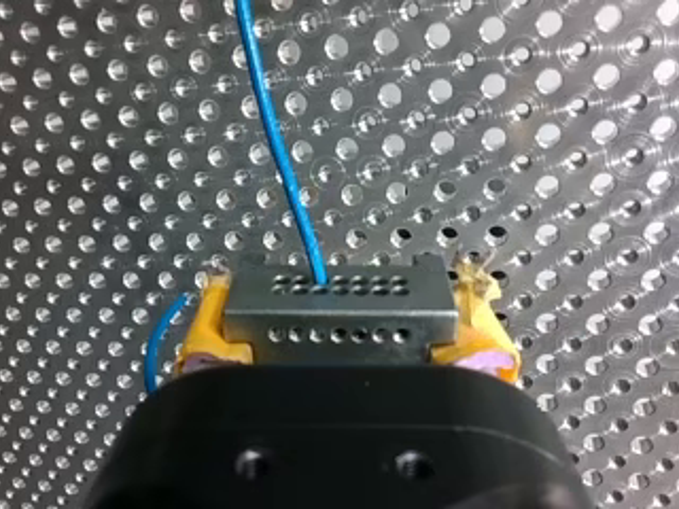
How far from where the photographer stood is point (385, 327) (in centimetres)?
11.7

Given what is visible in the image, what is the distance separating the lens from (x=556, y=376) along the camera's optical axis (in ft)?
0.932

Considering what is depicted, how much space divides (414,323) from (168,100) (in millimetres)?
204

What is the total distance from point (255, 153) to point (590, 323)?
6.39 inches

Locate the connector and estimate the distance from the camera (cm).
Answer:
(338, 281), 12.6 cm

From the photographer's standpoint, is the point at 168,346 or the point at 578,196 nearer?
the point at 578,196

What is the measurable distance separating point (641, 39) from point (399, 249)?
121mm

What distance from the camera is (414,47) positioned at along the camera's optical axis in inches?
9.74

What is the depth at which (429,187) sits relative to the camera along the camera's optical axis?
0.267m

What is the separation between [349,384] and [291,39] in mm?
204

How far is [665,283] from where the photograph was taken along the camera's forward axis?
0.843 ft

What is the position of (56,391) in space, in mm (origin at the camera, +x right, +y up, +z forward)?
(-166, -80, 372)

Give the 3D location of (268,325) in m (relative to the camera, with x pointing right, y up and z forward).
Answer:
(-0.013, -0.013, 0.118)

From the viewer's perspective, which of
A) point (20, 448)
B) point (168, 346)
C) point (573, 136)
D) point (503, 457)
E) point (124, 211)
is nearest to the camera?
point (503, 457)

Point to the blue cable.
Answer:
(276, 136)

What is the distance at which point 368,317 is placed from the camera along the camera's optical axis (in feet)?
0.382

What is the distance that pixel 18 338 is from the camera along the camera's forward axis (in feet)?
1.180

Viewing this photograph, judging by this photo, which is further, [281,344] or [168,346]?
[168,346]

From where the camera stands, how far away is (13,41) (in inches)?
11.41
